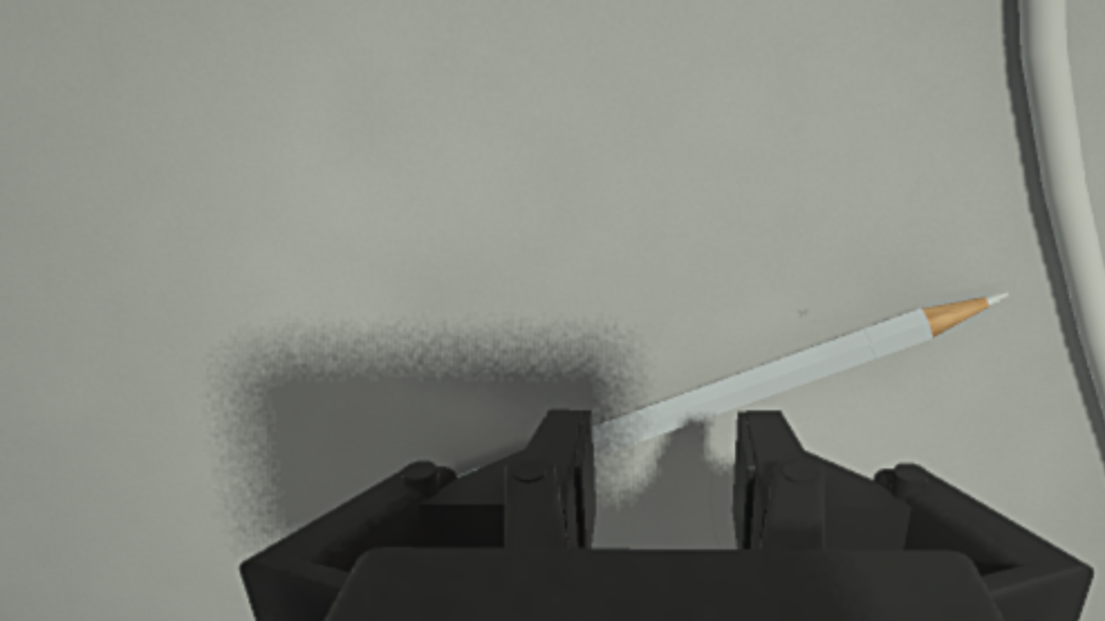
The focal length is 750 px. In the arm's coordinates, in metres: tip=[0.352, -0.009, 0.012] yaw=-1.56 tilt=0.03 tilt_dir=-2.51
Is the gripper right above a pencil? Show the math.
Pencil: pixel (785, 373)
Where the gripper would land: (661, 372)
Offset right in the picture ≈ 0.024 m
Offset up in the picture ≈ 0.003 m
Picture right, in the arm's axes = (cos(yaw), sin(yaw)) = (cos(-1.56), sin(-1.56)) = (0.011, -1.000)
Picture up, in the arm's axes = (-sin(yaw), cos(yaw)) = (1.000, 0.011)
Move = offset right * picture right + offset up * picture up = 0.024 * (0.011, -1.000) + 0.003 * (1.000, 0.011) = (0.003, -0.024) m
New position = tip + move = (0.352, -0.009) + (0.003, -0.024) = (0.355, -0.033) m
Length of the move = sqrt(0.003^2 + (-0.024)^2) = 0.024 m
Lined up (within 0.02 m)? 0.024 >= 0.02, so no
